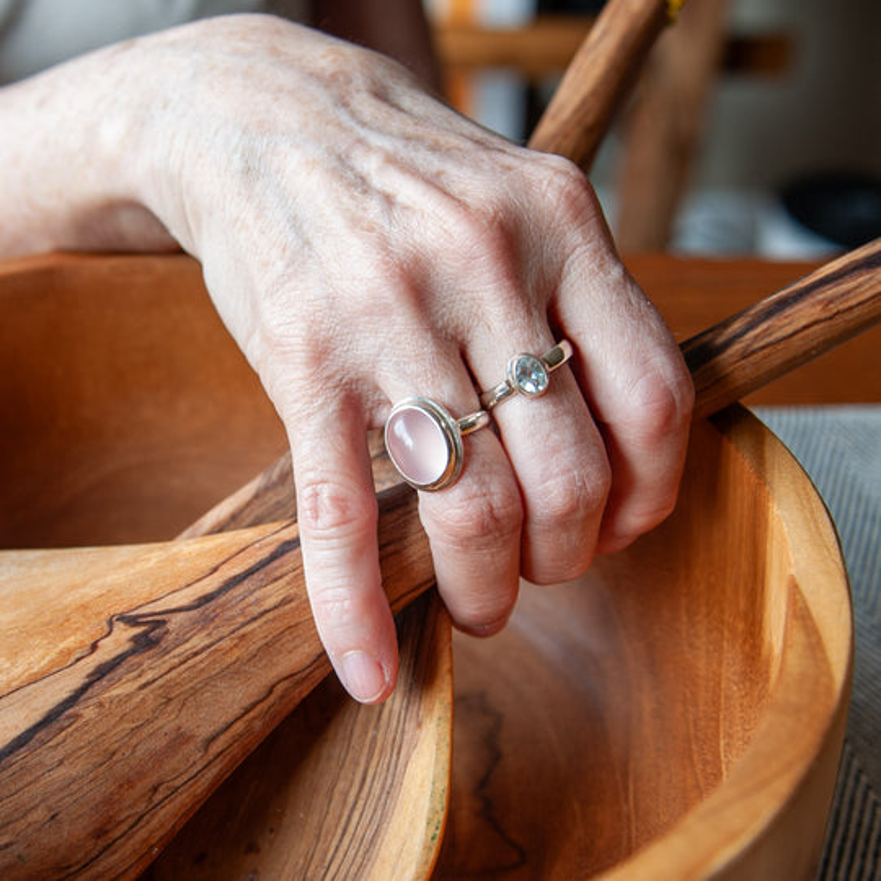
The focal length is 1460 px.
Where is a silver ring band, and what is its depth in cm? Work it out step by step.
Pixel: (527, 376)
Edges: (480, 405), (571, 346)
Span in pixels = sqrt((571 - 480)^2 + (405 - 346)^2) = 108 px
True span: about 2.0 cm
Distance = focal length * true span / span in pixels = 1460 * 2.0 / 108 = 27.0 cm
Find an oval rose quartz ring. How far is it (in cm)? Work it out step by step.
Pixel: (428, 442)
Edges: (385, 431), (462, 451)
Span in pixels = sqrt((462 - 385)^2 + (451 - 431)^2) = 80 px
True span: about 1.4 cm
Distance = focal length * true span / span in pixels = 1460 * 1.4 / 80 = 25.5 cm
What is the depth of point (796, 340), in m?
0.282
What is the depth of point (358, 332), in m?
0.270
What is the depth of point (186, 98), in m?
0.322
